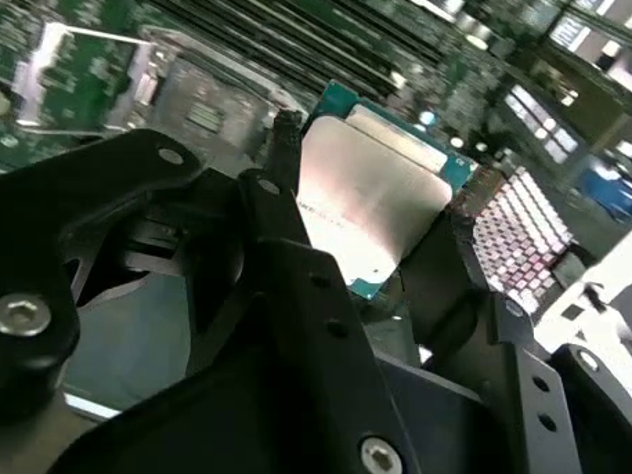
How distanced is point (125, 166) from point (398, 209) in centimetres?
7.6

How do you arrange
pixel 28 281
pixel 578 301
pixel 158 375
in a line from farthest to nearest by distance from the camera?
pixel 158 375
pixel 578 301
pixel 28 281

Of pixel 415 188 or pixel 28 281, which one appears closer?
pixel 28 281

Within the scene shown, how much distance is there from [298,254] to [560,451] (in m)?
0.049

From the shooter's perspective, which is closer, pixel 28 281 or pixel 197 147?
pixel 28 281

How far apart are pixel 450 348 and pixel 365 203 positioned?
0.045 m

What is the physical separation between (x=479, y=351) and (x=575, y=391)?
1.9 centimetres

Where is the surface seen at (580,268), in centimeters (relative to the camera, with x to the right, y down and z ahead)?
(10.2, 1.2, 21.0)

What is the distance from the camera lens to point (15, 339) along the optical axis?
0.201 ft

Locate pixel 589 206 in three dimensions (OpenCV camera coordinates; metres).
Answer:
(0.116, -0.013, 0.229)

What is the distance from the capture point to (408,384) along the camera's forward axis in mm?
85

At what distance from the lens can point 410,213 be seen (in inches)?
5.84

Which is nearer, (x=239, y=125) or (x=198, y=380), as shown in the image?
(x=198, y=380)

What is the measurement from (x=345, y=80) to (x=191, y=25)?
89 millimetres

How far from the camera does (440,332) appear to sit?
0.130 metres

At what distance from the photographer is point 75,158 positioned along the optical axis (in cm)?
9.3

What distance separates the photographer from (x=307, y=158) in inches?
5.55

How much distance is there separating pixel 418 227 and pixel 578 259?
0.099m

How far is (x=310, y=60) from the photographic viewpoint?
0.307m

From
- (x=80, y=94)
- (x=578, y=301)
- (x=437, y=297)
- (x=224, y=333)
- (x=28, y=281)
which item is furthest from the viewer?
(x=80, y=94)

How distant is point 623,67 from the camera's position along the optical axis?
324 millimetres

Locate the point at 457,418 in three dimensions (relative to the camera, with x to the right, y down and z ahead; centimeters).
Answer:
(2.1, 2.8, 8.3)

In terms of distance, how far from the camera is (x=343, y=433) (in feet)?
0.205
